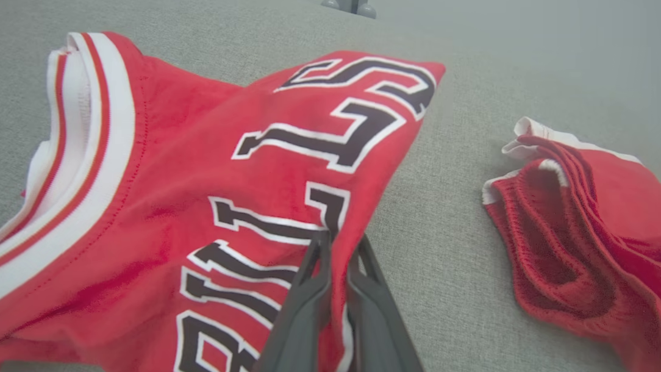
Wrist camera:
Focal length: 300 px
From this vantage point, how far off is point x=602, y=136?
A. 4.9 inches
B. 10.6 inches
B

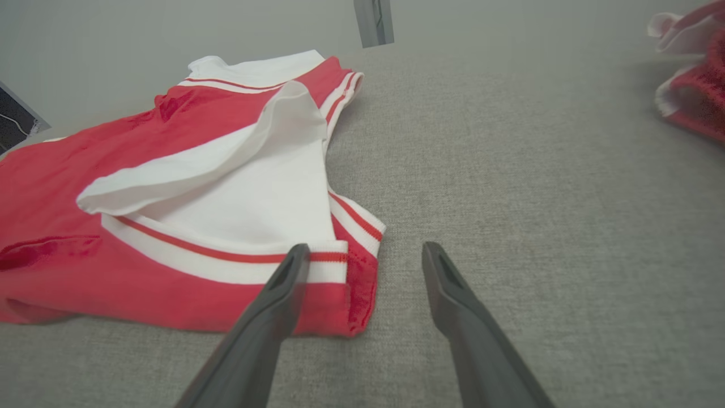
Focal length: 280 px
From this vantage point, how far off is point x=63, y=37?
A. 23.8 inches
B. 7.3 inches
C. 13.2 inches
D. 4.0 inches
A

